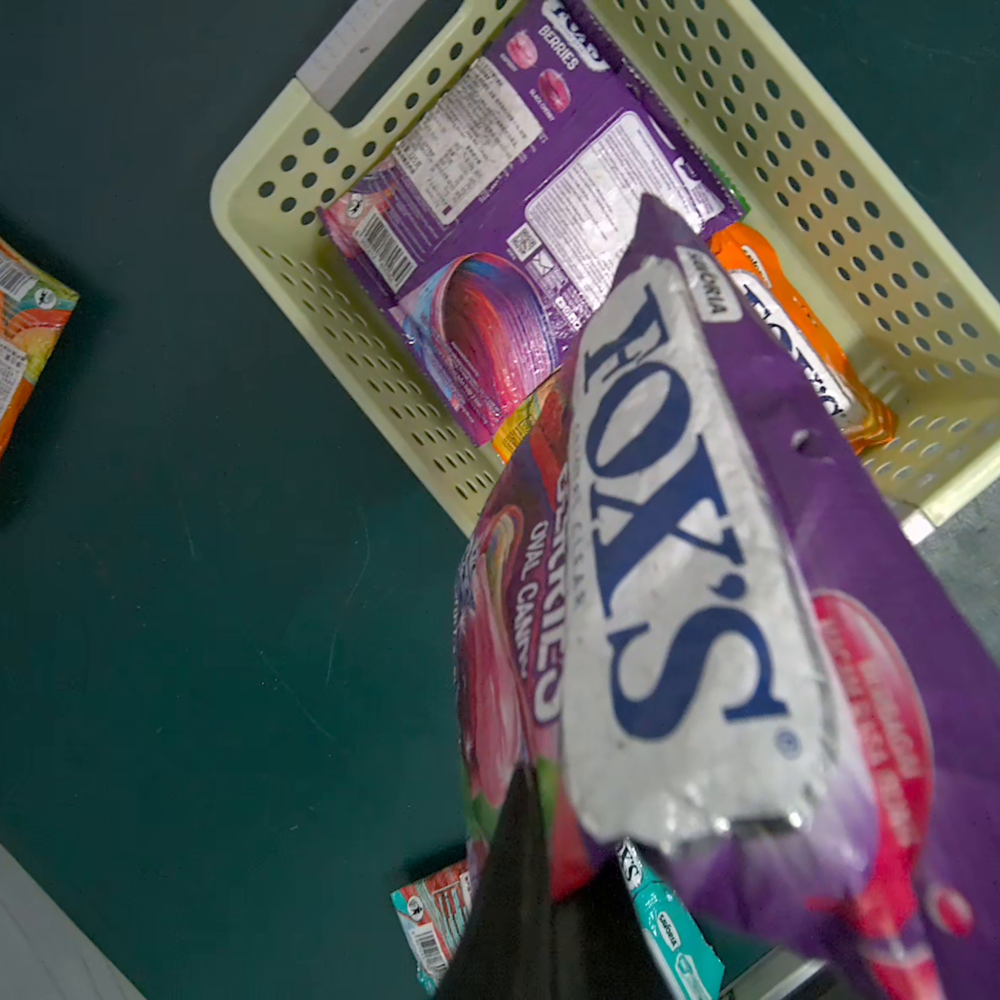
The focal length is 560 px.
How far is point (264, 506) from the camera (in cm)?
33.4
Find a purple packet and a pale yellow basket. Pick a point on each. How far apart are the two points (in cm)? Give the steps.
Purple packet: at (482, 234), depth ≈ 25.4 cm
Pale yellow basket: at (937, 348), depth ≈ 24.1 cm
Difference in the image plane ≈ 20.4 cm
Depth difference = 25.4 - 24.1 = 1.3 cm
Distance = √(difference in the image plane² + depth difference²) = √(20.4² + 1.3²) = 20.4 cm
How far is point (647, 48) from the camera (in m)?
0.27
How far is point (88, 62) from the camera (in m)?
0.32
